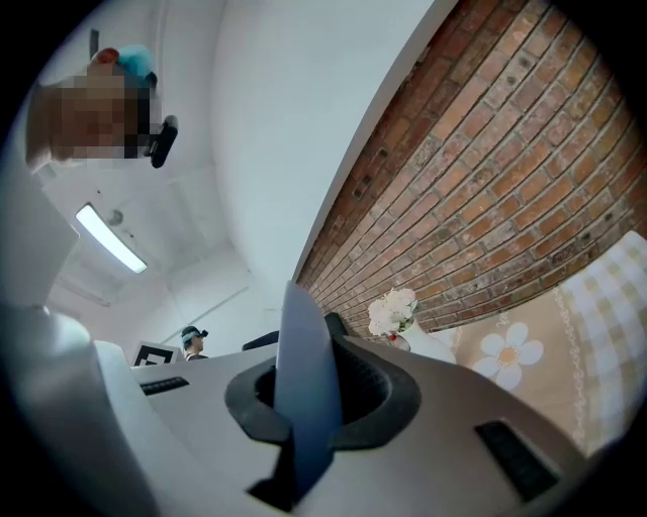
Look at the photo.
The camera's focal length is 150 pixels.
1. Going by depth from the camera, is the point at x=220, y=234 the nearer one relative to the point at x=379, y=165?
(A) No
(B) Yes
(A)
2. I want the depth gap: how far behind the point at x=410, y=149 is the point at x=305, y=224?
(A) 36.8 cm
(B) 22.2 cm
(A)
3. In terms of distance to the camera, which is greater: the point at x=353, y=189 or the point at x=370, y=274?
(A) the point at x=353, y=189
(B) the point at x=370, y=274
(B)
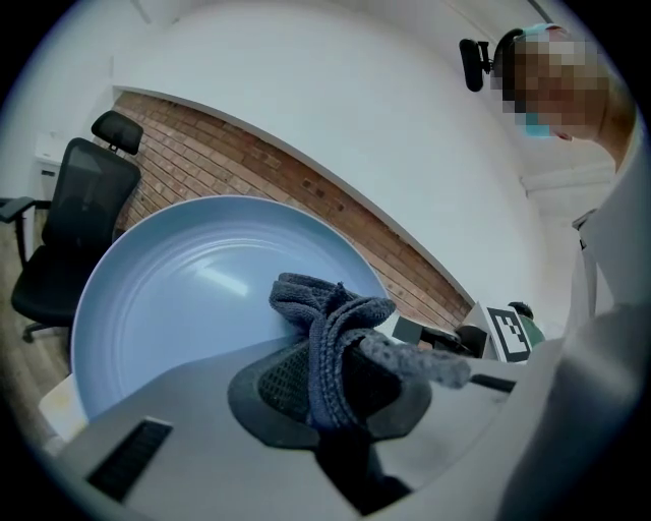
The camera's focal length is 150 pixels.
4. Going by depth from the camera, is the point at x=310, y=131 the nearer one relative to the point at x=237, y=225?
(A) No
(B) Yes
(A)
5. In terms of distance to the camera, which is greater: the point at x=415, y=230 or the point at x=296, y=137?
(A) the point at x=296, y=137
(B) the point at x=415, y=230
(B)
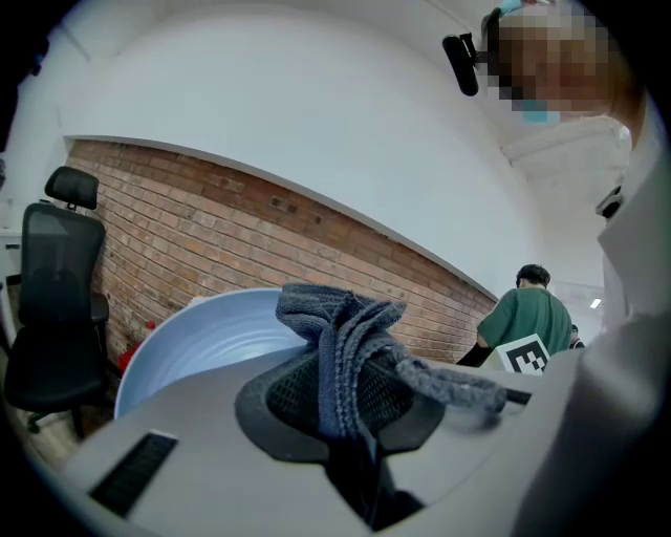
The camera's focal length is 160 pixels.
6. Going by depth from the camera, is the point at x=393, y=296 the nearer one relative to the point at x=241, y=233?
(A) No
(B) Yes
(A)
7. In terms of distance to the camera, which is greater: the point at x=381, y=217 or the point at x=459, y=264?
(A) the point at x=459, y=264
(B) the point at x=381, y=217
(A)
